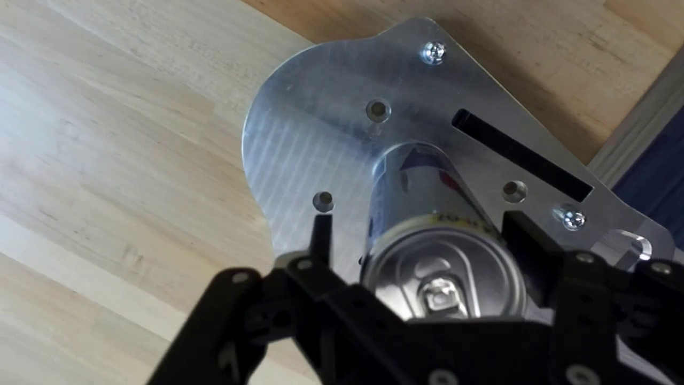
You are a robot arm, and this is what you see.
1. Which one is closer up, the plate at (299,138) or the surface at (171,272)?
That would be the plate at (299,138).
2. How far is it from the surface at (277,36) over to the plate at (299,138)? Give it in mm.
Somewhere around 68 millimeters.
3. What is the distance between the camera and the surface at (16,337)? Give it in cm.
The camera is 35.6 centimeters from the surface at (16,337).
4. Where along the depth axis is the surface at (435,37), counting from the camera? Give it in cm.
The surface at (435,37) sits about 23.4 centimeters away.
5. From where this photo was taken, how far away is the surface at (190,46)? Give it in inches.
The camera is 10.4 inches from the surface at (190,46).
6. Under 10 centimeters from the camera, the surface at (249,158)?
No.
